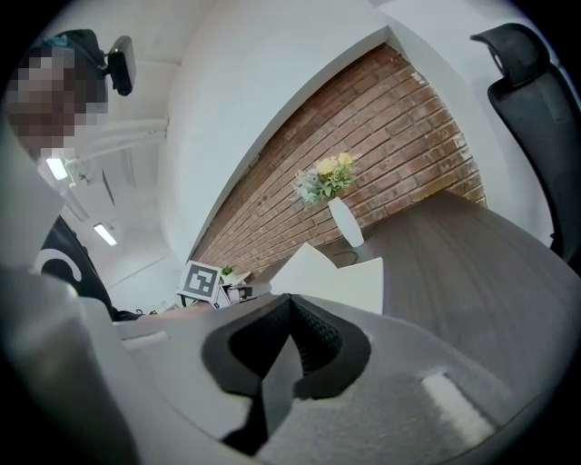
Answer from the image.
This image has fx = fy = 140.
(1) What depth would a depth sensor at the camera report for the spot at (308, 234)?
Solution: 83.2 centimetres
(2) I'd like the distance from the camera to the spot at (383, 120).
Solution: 41.8 centimetres
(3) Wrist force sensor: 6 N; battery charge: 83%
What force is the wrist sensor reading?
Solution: 6 N
(4) For this image, is the camera closer to the spot at (227, 272) or not, when compared with the point near (350, 281)? Answer yes or no.
Solution: No
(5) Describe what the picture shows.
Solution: A wide-angle view past a gripper shows a table with a vase of flowers and a white folded item, with a brick wall behind, a black chair to the right and a person to the left.
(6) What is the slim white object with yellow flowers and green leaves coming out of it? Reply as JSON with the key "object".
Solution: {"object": "vase"}
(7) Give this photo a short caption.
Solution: Gripper over a table by a brick wall
